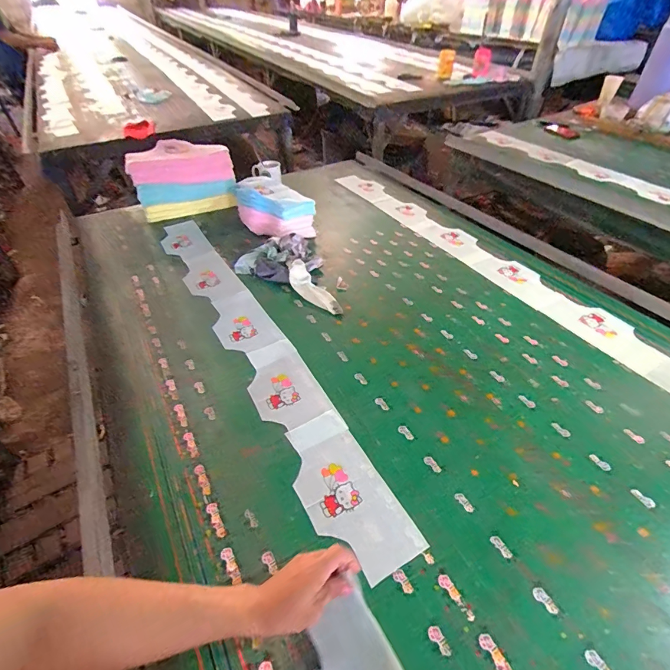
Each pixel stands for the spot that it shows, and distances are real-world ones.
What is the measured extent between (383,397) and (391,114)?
7.380 feet

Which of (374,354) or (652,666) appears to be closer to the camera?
(652,666)

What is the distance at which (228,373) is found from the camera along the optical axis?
83.2 cm

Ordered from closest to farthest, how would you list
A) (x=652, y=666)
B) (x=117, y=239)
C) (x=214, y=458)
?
(x=652, y=666) → (x=214, y=458) → (x=117, y=239)

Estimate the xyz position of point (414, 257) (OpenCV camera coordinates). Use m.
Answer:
(0.243, -0.238, 1.166)

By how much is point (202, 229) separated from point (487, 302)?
40.45 inches

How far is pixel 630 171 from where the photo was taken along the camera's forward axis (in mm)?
1642

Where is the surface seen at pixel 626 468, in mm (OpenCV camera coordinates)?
(491, 225, 641)

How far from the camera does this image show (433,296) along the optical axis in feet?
3.386

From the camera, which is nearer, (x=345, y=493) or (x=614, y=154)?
(x=345, y=493)

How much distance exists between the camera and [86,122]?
210.1cm

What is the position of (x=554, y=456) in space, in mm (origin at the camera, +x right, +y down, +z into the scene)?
(387, 213, 669)

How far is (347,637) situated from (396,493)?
0.218 m

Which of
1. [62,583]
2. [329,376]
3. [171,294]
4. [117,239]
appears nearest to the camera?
[62,583]

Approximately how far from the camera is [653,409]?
2.379 ft

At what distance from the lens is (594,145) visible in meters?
1.770

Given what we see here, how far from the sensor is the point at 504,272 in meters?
1.085

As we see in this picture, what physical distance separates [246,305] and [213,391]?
288 millimetres

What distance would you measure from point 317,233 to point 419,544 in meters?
0.977

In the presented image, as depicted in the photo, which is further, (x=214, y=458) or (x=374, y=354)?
(x=374, y=354)

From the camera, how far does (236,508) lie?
617 mm

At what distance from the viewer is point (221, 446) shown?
707mm

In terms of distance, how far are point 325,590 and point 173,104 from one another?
2.619 metres
